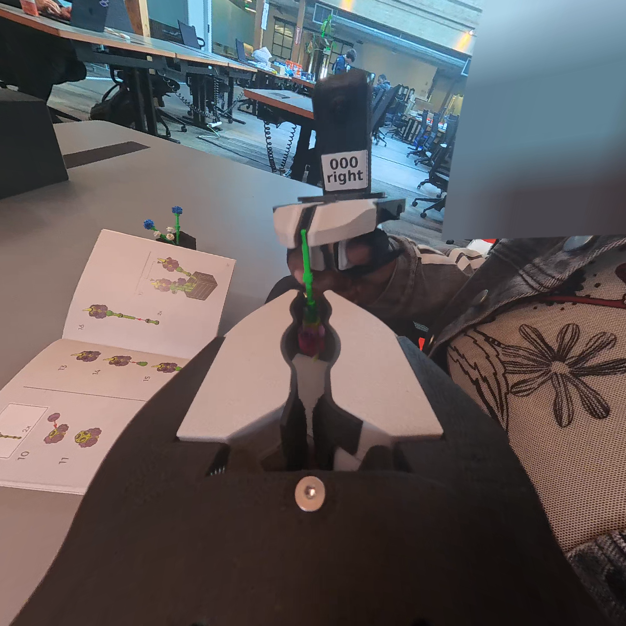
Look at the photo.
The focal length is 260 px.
From where the picture was taken, point column 203, row 230 is about 40 centimeters away.
From the viewpoint of this photo, point column 404, row 171 is 478 centimeters away.
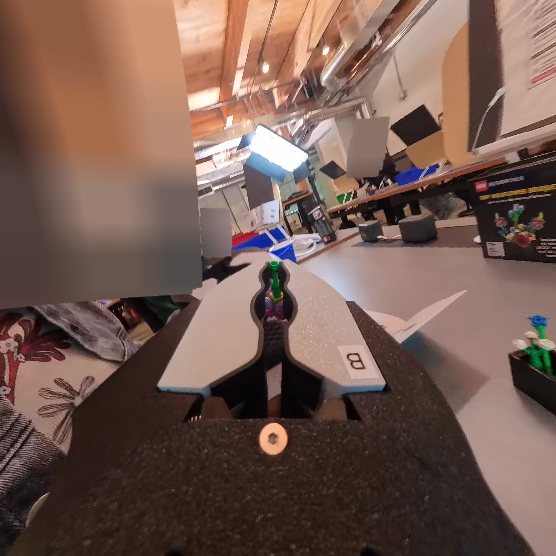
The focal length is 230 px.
From where the picture was taken, point column 186, row 350 is about 7 centimeters away.
From the viewpoint of this photo, point column 207, row 118 is 480 centimeters away.
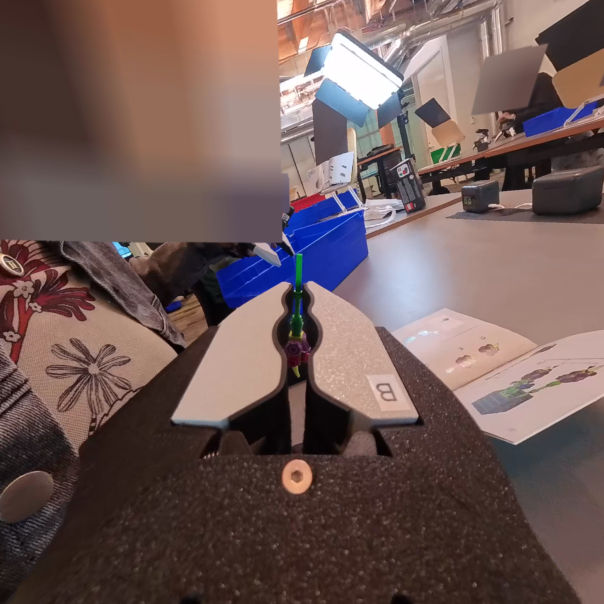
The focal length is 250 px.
From where the picture was taken, point column 411, row 19 is about 404 centimeters away.
From the viewpoint of this photo, point column 341, row 491 is 5 centimeters away.
